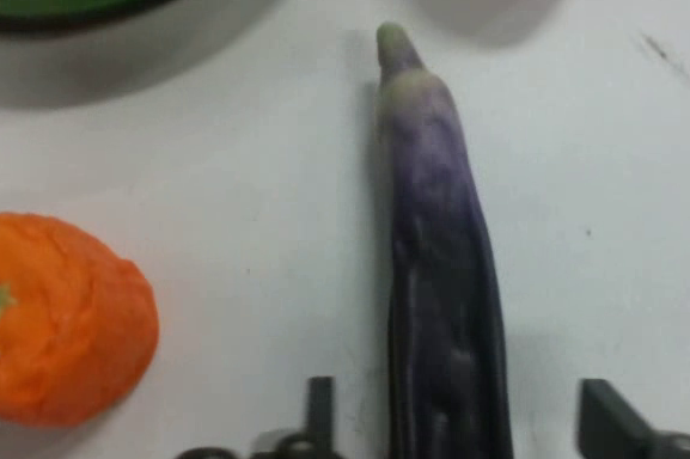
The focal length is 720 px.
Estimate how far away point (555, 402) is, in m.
0.230
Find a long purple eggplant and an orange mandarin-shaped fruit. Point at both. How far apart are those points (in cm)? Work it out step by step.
Long purple eggplant: at (438, 289), depth ~ 21.2 cm
Orange mandarin-shaped fruit: at (49, 320), depth ~ 19.0 cm
Gap across the image ~ 10.5 cm
Depth gap = 21.2 - 19.0 = 2.2 cm
Straight-line distance = sqrt(gap across the image**2 + depth gap**2) = sqrt(10.5**2 + 2.2**2) = 10.7 cm
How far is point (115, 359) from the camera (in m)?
0.209
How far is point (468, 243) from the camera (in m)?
0.215
